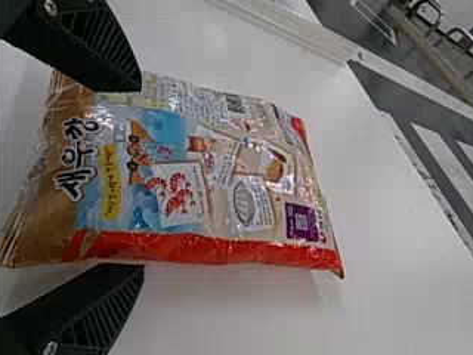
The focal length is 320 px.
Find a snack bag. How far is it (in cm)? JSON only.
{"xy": [173, 178], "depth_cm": 18.9}
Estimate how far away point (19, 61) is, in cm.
24.6
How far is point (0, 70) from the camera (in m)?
0.23
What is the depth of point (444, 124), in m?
3.91
